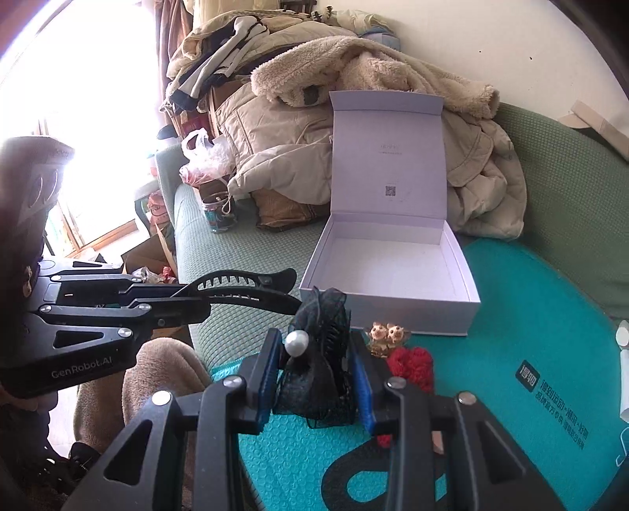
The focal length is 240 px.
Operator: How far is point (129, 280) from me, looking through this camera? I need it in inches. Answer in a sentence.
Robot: The z-distance from the camera to point (129, 280) is 5.1 inches.
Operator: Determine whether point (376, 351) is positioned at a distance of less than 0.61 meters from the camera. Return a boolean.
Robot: true
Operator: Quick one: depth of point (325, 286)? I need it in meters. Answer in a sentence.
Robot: Relative to the camera, point (325, 286) sits at a depth of 0.370 meters.
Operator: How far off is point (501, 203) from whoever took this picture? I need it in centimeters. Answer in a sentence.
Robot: From where the picture was taken, point (501, 203) is about 40.3 centimeters away.
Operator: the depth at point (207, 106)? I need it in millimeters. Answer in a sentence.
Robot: In this image, the depth of point (207, 106) is roughly 632 millimeters.
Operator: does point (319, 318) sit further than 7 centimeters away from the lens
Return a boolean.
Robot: true
